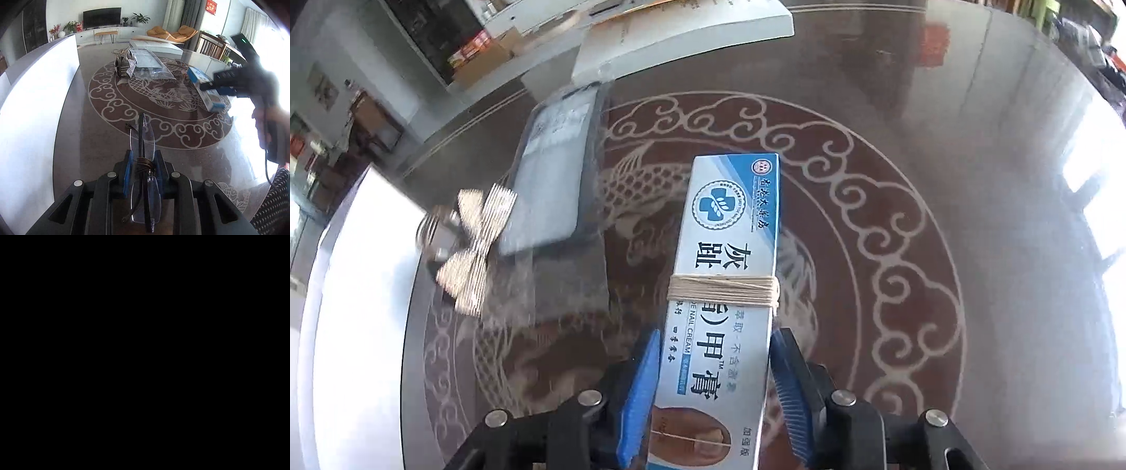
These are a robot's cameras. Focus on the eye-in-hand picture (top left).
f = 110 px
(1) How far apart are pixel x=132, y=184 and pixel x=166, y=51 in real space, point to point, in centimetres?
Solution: 47.3cm
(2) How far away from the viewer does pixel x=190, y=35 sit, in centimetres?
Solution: 146.4cm
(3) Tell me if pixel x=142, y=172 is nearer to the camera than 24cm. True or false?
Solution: True
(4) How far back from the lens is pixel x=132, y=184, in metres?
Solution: 0.115m
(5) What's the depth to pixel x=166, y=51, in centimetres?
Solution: 38.1cm
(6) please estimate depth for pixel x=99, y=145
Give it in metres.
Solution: 0.138m
